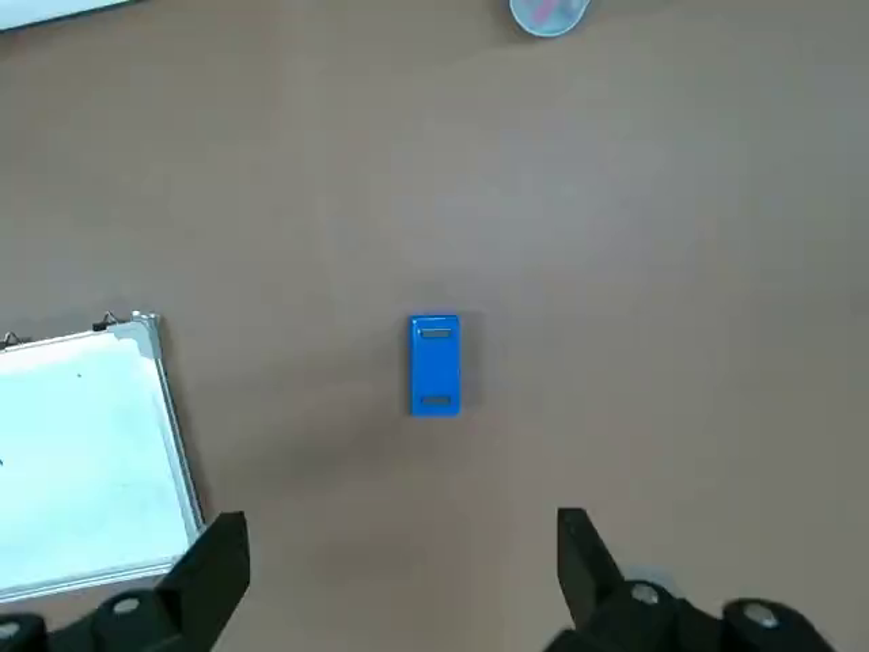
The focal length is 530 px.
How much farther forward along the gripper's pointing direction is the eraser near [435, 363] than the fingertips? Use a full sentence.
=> Along where the gripper points, the separation between its tips and the eraser near [435, 363] is 15.8 in.
